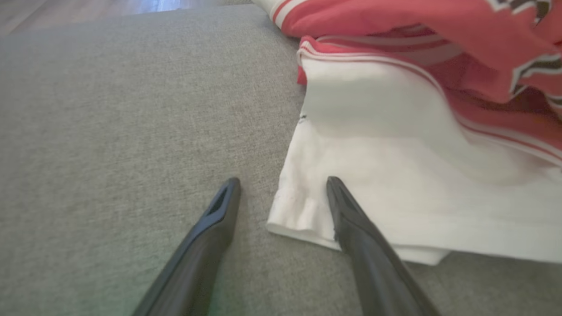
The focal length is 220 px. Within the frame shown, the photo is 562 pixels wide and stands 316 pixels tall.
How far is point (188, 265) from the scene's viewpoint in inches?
2.48

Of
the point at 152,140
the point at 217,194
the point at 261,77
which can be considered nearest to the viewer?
the point at 217,194

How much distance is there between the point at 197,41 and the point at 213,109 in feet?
0.282

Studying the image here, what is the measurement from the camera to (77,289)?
7.3 centimetres

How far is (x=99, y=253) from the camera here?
8.0cm

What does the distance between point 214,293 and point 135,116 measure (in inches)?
4.00

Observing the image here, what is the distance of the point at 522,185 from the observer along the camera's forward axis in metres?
0.096

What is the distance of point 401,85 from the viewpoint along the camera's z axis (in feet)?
0.348

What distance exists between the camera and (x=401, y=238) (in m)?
0.086

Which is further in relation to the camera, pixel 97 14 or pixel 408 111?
pixel 97 14

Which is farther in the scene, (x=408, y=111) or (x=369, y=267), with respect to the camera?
(x=408, y=111)

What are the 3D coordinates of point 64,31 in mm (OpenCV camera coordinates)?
(-198, -116, 196)

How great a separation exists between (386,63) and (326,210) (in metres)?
0.077

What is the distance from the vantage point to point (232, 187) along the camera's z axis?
3.60 inches

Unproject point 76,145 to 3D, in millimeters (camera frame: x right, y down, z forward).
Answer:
(-102, -6, 108)

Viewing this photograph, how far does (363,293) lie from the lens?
6.8 centimetres

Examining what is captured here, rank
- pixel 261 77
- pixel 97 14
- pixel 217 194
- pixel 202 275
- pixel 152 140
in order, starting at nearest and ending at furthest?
pixel 202 275
pixel 217 194
pixel 152 140
pixel 261 77
pixel 97 14

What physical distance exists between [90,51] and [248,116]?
0.147 metres

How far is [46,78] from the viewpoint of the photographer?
143 millimetres

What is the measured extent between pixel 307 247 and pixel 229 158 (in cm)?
5.4

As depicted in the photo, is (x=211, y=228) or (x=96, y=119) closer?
(x=211, y=228)

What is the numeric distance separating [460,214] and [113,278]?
14.0 centimetres

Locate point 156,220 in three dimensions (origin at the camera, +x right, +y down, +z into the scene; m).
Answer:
(-0.050, 0.025, 0.089)
